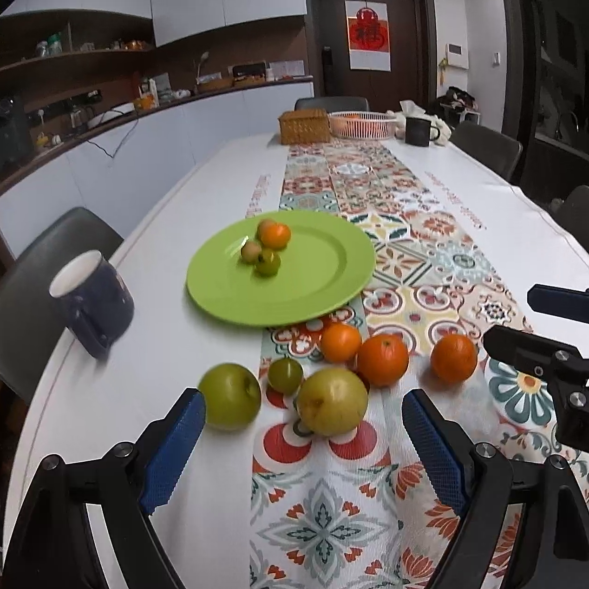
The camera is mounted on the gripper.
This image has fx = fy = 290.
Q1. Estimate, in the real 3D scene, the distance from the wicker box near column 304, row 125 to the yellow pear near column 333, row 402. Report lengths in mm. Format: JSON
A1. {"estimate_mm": 870}

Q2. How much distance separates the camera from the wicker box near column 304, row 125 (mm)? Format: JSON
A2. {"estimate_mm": 751}

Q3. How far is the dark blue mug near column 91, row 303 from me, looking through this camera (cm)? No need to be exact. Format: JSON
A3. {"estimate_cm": 23}

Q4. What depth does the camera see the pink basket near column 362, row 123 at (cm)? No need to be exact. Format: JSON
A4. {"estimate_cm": 75}

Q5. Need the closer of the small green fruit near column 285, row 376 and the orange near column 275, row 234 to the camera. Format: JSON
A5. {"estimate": "small green fruit"}

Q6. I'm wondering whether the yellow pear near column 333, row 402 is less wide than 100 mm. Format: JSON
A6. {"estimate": true}

